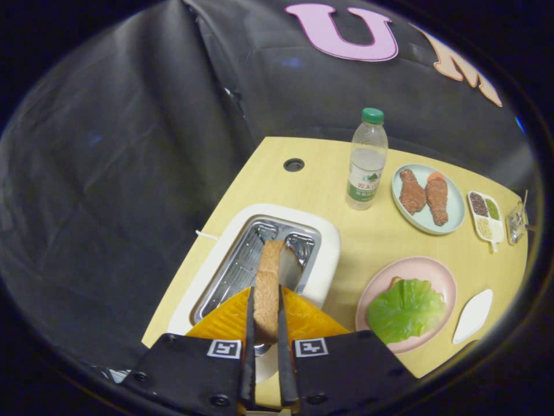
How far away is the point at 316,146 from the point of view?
1.833 feet

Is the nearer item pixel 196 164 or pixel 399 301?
pixel 399 301

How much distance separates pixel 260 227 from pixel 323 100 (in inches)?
22.05

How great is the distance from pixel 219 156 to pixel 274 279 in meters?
0.608

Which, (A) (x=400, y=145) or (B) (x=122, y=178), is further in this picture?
(A) (x=400, y=145)

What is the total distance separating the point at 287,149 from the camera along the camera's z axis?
57.7 cm

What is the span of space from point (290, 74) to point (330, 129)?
26.9cm

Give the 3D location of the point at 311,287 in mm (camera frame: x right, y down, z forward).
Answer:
(30, 75, 143)

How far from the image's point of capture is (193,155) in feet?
1.793

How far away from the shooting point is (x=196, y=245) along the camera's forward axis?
403 mm

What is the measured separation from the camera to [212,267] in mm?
178

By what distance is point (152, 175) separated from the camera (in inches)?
17.07

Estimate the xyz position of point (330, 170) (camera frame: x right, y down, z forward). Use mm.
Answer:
(143, -115, 478)

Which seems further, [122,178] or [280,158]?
[280,158]

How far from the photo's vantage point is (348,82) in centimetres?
42.7

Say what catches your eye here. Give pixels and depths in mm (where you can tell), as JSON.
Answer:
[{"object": "little white dish", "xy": [473, 315]}, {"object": "white toaster", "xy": [325, 242], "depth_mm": 169}, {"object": "leafy greens", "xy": [405, 309], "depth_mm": 202}, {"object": "small divided dish", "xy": [485, 216]}, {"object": "pink plate", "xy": [442, 276]}, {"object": "water bottle", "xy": [367, 162]}]

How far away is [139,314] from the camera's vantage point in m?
0.460

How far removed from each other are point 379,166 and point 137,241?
0.632 m
